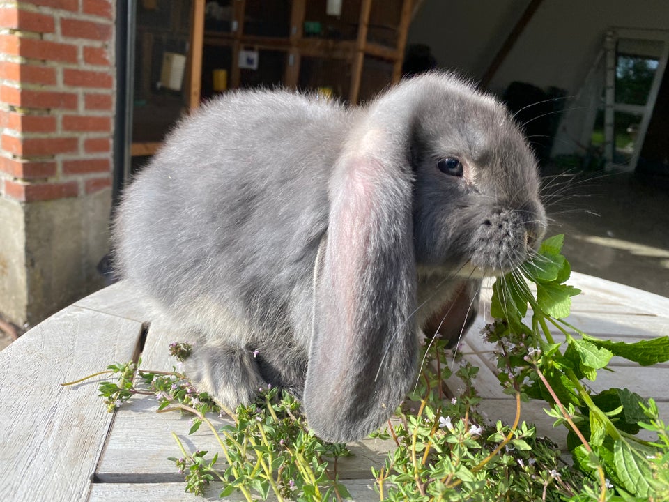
**Question:** Not the pixel distance, the real one: how far is the spot at pixel (502, 195) from the red brick at pixel (40, 190)? Answer in feet. A rough figure will do.
**Answer:** ~5 ft

**Question:** Could you check if the red brick at pixel (40, 190) is closer to the camera than 3.6 ft?
**Answer:** nope

**Question:** At what distance from the camera does the spot at pixel (367, 388) appear? Answer in feet. A rough figure will do.
**Answer:** ~4 ft

**Question:** What distance is there between the spot at pixel (64, 187) and the spot at pixel (367, 388)? Answer in feet. A rough figure will do.
**Answer:** ~5 ft

**Question:** Depth estimate for the spot at pixel (64, 187), please. Answer in feet. A rough figure will do.
**Answer:** ~8 ft

**Question:** Distance of the spot at pixel (431, 171) from the lens? Answer in feet. A rough figure will do.
**Answer:** ~4 ft

